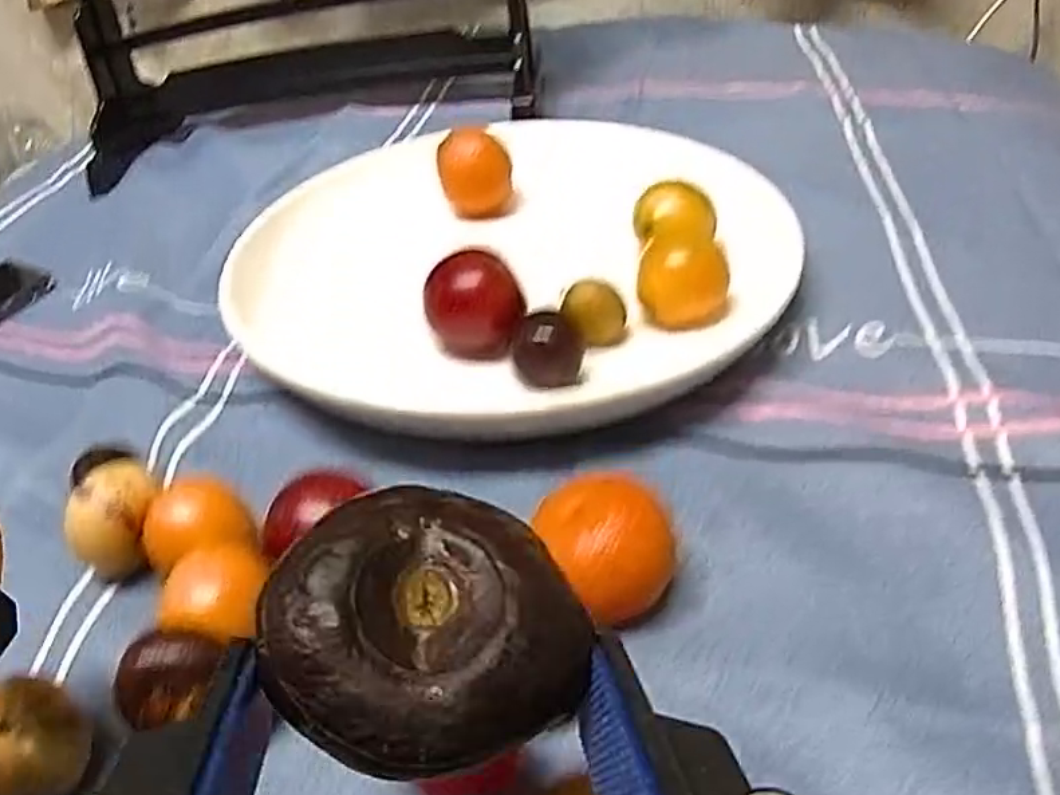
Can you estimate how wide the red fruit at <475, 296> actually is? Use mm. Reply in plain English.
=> The physical width of the red fruit at <475, 296> comes out to 37mm.
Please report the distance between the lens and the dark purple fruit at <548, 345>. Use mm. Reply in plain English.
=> The depth of the dark purple fruit at <548, 345> is 292mm.
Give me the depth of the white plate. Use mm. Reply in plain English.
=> From the viewpoint of this photo, the white plate is 396mm away.
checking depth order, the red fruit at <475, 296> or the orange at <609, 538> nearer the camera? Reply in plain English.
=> Between the orange at <609, 538> and the red fruit at <475, 296>, the nearer to the camera turns out to be the orange.
